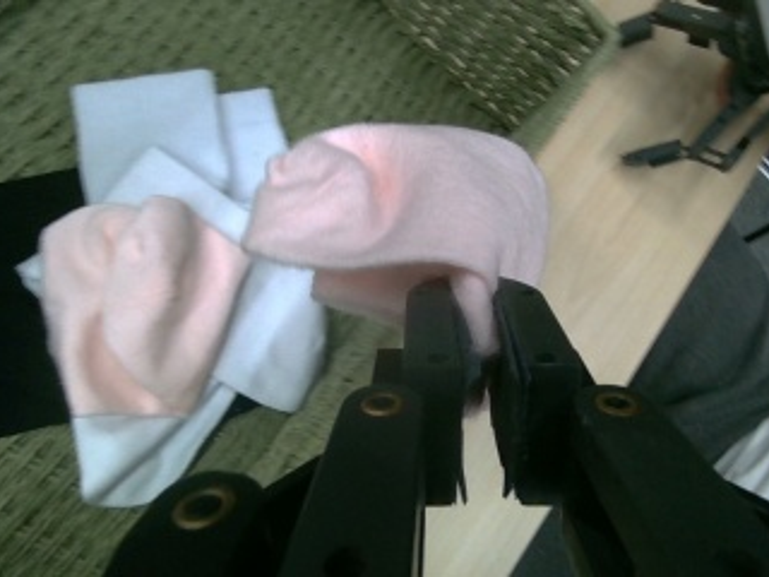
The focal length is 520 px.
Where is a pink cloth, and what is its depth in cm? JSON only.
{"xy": [142, 280], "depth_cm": 21.7}
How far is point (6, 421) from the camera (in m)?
0.25
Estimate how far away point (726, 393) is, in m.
0.47
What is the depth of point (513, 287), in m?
0.11
